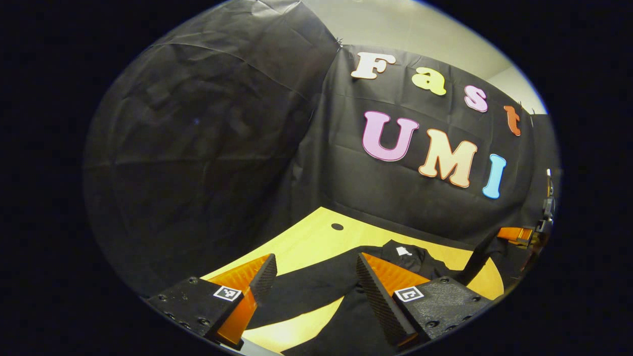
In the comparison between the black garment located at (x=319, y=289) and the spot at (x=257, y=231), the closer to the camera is the black garment located at (x=319, y=289).
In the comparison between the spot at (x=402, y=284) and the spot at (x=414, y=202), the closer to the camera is the spot at (x=402, y=284).
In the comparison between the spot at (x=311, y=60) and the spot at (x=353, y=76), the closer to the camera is the spot at (x=311, y=60).
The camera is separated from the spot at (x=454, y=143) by 63 cm.
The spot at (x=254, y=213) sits 76 cm from the camera.
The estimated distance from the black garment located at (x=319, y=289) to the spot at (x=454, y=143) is 98 cm.
